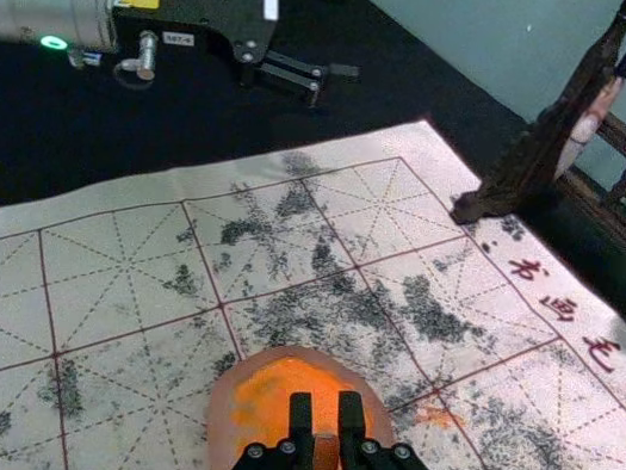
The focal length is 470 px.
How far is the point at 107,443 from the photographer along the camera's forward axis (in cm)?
23.1

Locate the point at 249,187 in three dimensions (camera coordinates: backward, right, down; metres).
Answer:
(-0.373, -0.050, -0.037)

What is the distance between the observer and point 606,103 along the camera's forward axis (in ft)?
0.925

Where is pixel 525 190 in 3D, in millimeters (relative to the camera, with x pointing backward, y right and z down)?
(-361, 161, -34)

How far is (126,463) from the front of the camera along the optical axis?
226 mm

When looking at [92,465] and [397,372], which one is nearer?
[92,465]

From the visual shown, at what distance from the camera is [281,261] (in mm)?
325

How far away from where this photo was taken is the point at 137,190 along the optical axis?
13.99 inches

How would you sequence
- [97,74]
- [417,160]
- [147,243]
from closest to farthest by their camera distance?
[147,243] < [417,160] < [97,74]

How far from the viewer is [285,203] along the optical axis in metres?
0.366

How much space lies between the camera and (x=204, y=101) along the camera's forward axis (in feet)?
1.464

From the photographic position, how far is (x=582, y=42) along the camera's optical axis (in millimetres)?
420

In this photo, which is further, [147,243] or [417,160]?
[417,160]

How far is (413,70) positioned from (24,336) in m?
0.460

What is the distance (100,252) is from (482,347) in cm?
25.7

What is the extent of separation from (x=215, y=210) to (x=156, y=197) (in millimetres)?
46

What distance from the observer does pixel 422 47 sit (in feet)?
1.904

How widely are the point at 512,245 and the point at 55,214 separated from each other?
1.107 feet

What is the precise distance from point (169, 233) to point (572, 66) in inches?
15.01

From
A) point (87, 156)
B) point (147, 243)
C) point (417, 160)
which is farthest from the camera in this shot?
point (417, 160)

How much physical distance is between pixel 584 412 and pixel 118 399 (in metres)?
0.264

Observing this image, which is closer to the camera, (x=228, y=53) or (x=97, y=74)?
(x=228, y=53)

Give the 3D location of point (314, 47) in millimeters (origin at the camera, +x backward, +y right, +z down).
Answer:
(-550, 1, -217)
